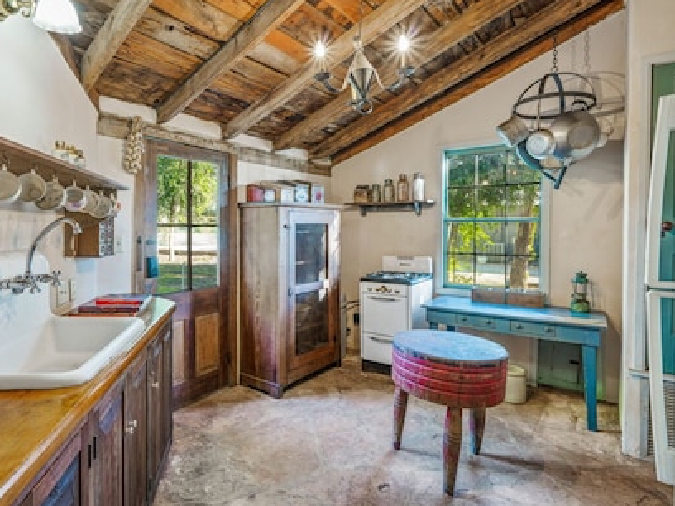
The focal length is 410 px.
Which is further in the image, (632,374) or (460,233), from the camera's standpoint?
(460,233)

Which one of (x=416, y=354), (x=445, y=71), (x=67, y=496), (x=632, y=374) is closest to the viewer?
(x=67, y=496)

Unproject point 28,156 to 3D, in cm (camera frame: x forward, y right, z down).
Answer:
(112, -95, -30)

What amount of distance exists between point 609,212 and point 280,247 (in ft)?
8.68

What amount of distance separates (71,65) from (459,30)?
98.6 inches

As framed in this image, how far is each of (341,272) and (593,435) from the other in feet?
8.28

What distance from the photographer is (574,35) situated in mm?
3605

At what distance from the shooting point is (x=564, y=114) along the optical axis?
314cm

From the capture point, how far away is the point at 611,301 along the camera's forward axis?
3687 millimetres

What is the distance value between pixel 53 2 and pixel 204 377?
2777 mm

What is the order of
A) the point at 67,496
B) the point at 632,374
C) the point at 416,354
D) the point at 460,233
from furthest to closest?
the point at 460,233
the point at 632,374
the point at 416,354
the point at 67,496

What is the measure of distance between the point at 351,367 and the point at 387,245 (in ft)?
4.38

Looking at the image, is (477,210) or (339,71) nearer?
(339,71)

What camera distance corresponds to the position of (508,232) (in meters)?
4.05

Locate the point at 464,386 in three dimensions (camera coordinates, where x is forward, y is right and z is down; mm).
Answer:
(2257, 609, 664)

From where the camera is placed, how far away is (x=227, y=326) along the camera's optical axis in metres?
3.51

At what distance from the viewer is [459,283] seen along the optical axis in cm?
429

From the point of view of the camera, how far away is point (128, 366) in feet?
4.29

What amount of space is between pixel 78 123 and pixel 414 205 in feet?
10.3

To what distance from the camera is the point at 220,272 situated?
3446mm

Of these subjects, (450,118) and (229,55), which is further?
(450,118)

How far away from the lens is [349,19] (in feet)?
8.60

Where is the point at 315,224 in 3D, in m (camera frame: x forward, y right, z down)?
(3.82, -0.24, -0.28)
